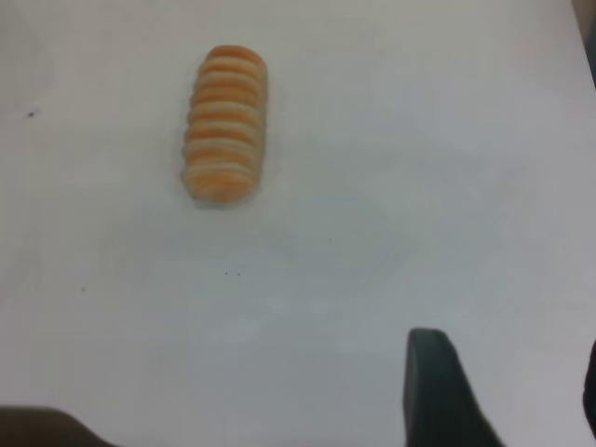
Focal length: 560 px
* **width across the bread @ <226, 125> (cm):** 6.4
